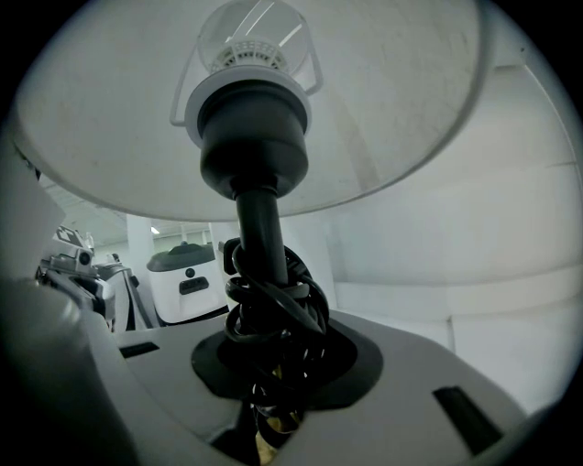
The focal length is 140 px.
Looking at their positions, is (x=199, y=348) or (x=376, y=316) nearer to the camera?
(x=199, y=348)

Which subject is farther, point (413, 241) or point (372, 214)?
point (372, 214)

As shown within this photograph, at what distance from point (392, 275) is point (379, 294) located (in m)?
0.06

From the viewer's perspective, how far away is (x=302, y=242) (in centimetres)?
31.5

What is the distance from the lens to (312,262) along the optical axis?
1.072 feet

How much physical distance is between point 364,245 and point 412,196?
0.493ft

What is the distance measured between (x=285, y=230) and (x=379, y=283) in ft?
0.82

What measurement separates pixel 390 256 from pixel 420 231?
0.08 meters

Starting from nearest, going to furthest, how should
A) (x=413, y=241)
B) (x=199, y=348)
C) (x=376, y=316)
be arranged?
1. (x=199, y=348)
2. (x=413, y=241)
3. (x=376, y=316)

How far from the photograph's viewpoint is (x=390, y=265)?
261 millimetres

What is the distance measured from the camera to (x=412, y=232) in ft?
0.73

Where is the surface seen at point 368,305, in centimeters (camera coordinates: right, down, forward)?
(19.3, 18.1, 29.6)

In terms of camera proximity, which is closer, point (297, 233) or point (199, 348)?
point (199, 348)

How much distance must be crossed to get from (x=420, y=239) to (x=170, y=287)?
99.9 cm

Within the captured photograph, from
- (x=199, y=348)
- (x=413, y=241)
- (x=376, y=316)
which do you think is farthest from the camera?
(x=376, y=316)

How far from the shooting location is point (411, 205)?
0.22m

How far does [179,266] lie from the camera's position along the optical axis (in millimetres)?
623

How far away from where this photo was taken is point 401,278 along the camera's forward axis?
243mm

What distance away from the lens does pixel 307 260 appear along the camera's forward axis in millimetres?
316

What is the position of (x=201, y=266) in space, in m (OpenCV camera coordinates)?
(-0.518, 0.194, 0.703)

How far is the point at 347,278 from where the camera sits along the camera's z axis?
346 millimetres

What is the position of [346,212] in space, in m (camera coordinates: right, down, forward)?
(0.139, -0.051, 0.332)

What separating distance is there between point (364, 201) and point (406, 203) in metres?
0.09
